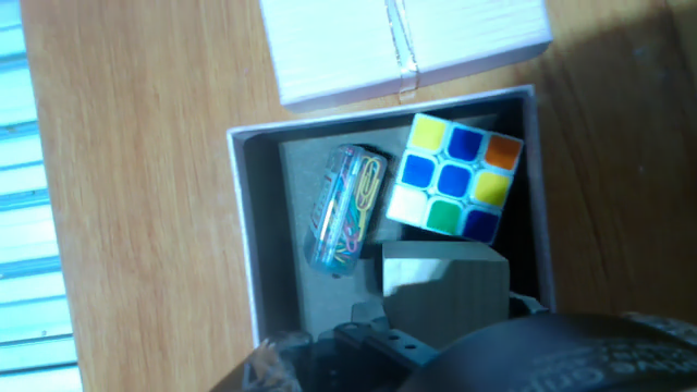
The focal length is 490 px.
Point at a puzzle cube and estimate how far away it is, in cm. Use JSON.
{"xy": [459, 164], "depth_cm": 24.3}
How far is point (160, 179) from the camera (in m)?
0.317
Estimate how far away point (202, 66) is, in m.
0.312
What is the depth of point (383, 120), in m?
0.270
